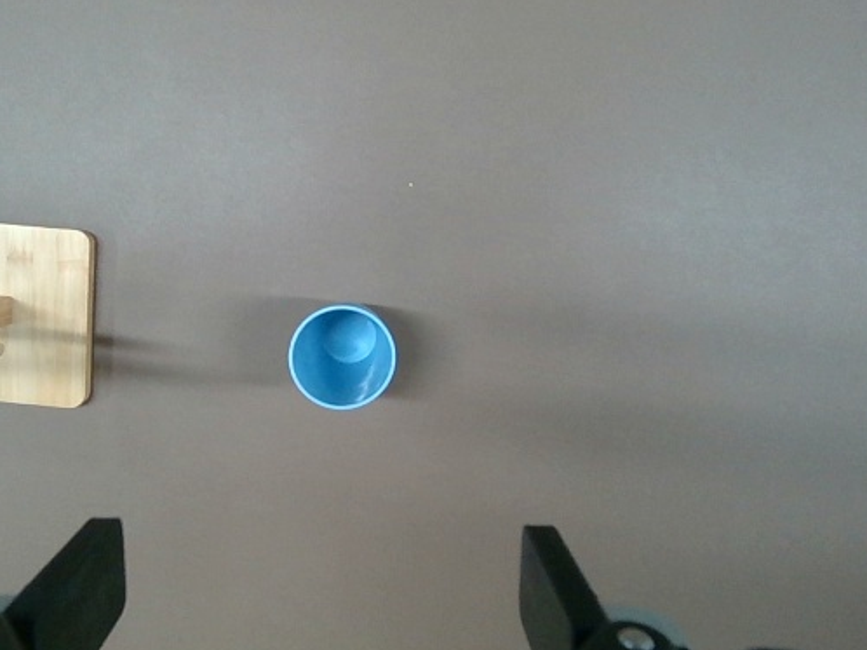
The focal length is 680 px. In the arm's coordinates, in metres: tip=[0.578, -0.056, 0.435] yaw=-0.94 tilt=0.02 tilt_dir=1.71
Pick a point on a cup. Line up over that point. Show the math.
Cup: at (343, 347)
Where the gripper would land: (364, 339)
Error right in the picture ≈ -0.020 m
Error up in the picture ≈ -0.007 m
Picture right, in the arm's axes = (cos(yaw), sin(yaw)) = (cos(-0.94), sin(-0.94)) = (0.590, -0.808)
Picture up, in the arm's axes = (-sin(yaw), cos(yaw)) = (0.808, 0.590)
Move = error right × picture right + error up × picture up = -0.020 × (0.590, -0.808) + (-0.007) × (0.808, 0.590) = (-0.017, 0.012) m
New position = tip + move = (0.578, -0.056) + (-0.017, 0.012) = (0.561, -0.044) m
Distance to move = √((-0.017)² + 0.012²) = 0.021 m
Lined up before moving (within 0.02 m)? 0.021 ≥ 0.02, so no
